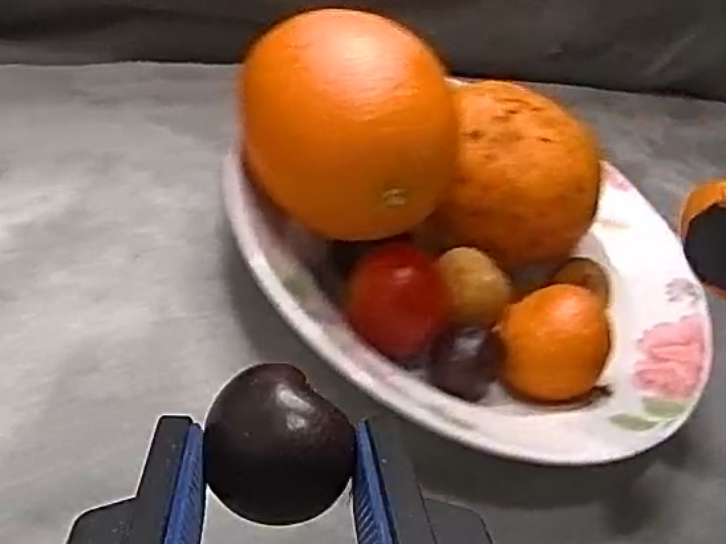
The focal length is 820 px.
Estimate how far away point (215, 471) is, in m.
0.12
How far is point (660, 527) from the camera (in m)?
0.23
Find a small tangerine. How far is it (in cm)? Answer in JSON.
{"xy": [555, 341], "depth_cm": 23.4}
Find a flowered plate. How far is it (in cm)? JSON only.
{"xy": [668, 365], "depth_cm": 25.1}
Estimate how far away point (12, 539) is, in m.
0.18
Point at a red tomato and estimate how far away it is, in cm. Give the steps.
Pixel: (396, 295)
Edge pixels: (352, 269), (444, 330)
Span in pixels = sqrt((444 - 352)^2 + (330 - 269)^2) = 110 px
Physical span: about 3.3 cm
Distance = focal length * physical span / span in pixels = 820 * 3.3 / 110 = 24.6 cm
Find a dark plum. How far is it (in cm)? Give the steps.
Pixel: (279, 441)
Edge pixels: (219, 395), (331, 507)
Span in pixels = sqrt((331 - 219)^2 + (507 - 395)^2) = 158 px
Physical span: about 2.3 cm
Distance = focal length * physical span / span in pixels = 820 * 2.3 / 158 = 11.9 cm
